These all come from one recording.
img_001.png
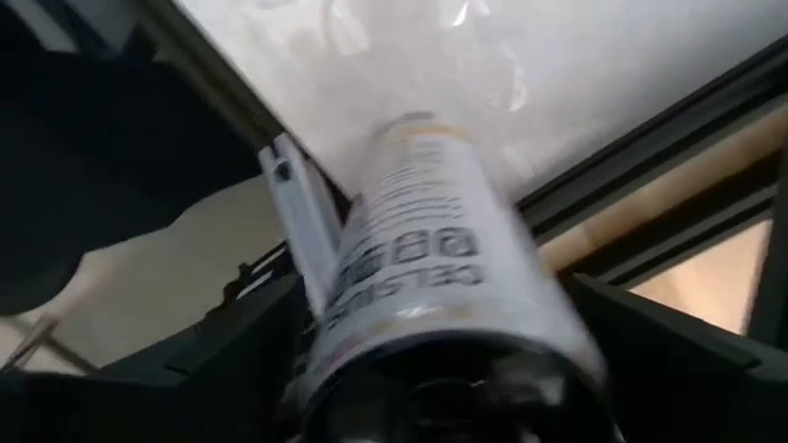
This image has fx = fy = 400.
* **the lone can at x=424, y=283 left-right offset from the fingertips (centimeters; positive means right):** -0.6
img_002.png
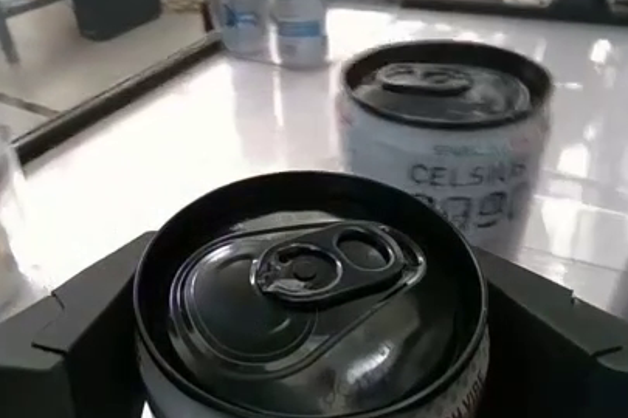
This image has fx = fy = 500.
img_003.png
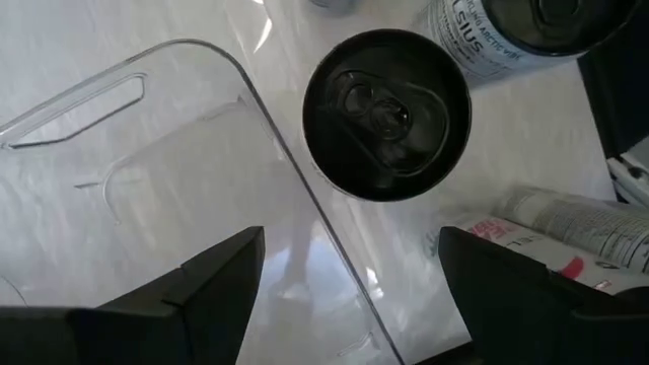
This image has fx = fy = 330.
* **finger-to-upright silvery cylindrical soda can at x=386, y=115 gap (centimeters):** 4.8
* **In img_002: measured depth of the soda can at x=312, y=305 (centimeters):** 7.0
